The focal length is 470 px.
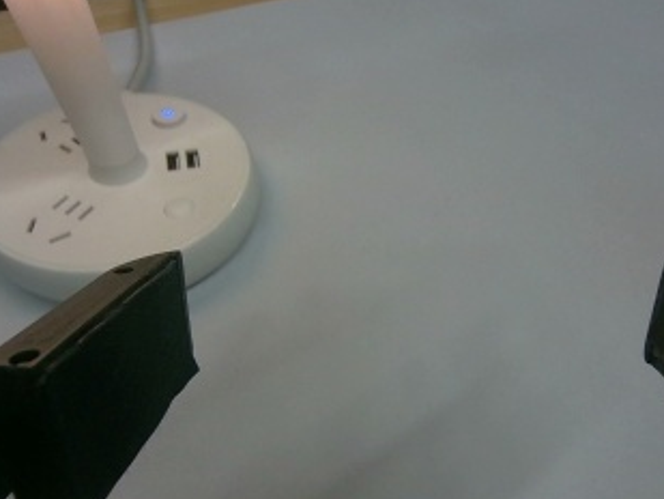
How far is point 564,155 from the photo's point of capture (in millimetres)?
288

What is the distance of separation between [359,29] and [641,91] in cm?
22.6

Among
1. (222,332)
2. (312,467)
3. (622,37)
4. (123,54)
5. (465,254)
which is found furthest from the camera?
(622,37)

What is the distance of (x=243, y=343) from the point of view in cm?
20.0

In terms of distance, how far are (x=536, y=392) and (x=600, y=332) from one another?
1.97 inches

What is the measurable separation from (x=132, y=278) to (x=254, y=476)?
0.117 meters

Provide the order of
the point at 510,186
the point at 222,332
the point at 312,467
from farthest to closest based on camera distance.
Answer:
1. the point at 510,186
2. the point at 222,332
3. the point at 312,467

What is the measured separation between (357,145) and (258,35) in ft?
0.452

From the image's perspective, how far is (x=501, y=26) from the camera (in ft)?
1.277

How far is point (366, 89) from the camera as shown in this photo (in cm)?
31.9

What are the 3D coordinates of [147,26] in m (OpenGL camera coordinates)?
(-0.131, 0.159, -0.346)

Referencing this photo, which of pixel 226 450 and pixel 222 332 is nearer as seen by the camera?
pixel 226 450

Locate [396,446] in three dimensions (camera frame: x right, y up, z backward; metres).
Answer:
(0.025, -0.075, -0.177)

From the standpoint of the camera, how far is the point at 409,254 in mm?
233

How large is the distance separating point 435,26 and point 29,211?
323 millimetres

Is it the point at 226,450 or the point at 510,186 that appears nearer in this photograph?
the point at 226,450

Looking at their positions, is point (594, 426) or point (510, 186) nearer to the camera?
point (594, 426)

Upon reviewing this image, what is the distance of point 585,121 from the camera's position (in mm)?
313

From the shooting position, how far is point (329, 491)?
16.7 cm

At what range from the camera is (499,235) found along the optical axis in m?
0.244

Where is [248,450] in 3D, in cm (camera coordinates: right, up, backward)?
(-3.0, -7.4, -17.4)

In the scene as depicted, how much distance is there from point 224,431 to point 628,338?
18.5cm

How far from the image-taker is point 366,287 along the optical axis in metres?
0.220
